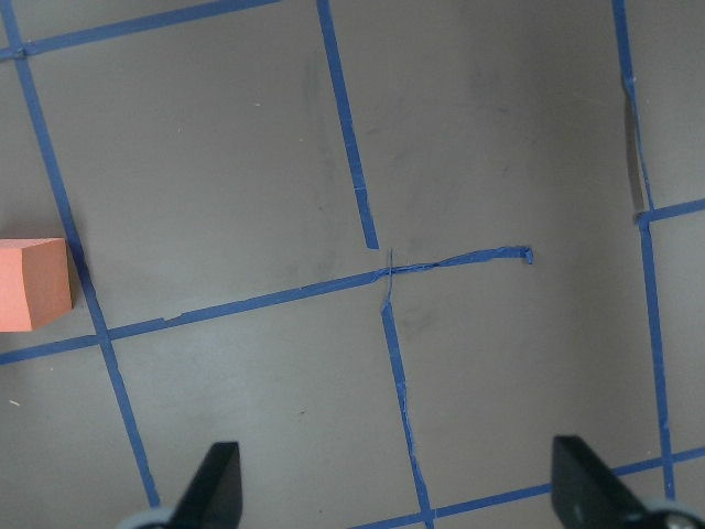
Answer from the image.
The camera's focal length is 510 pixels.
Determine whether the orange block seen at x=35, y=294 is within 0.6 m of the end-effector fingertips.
yes

